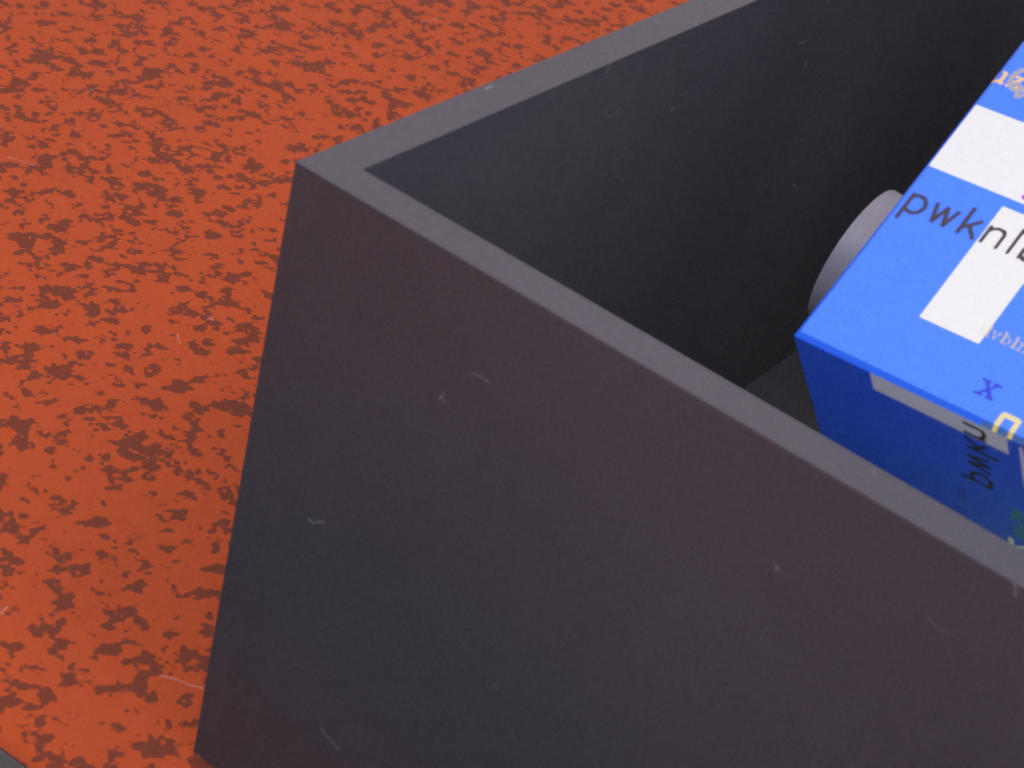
Q: closer to camera: pixel (748, 549) or pixel (317, 447)? Reply in plain English.
A: Should be pixel (748, 549).
Q: Which has the lower depth value, pixel (198, 648) or pixel (353, 383)? Reply in plain English.
A: Closer: pixel (353, 383)
Q: When you look at this picture and think about how far things are from the camera, which would you say is nearer, pixel (517, 176) or pixel (509, 358)? Reply in plain English.
A: Pixel (509, 358) sits closer.
Q: If I'm looking through this camera, how far away is pixel (714, 31)? Reply in plain English.
A: It's about 356 mm away.
Q: Between pixel (748, 549) and pixel (517, 176), what's the distance? Reply in plain English.
A: Somewhere around 91 mm.
